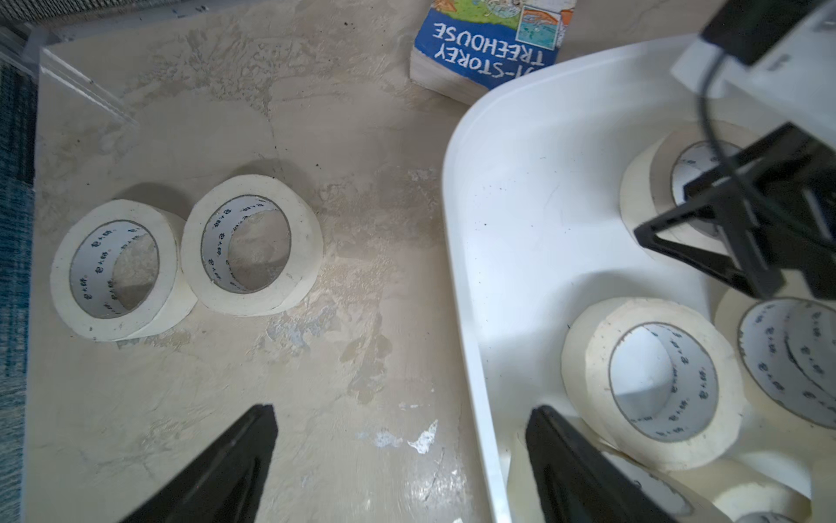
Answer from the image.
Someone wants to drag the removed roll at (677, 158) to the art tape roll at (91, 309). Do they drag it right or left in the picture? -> left
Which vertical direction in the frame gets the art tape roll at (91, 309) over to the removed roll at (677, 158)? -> up
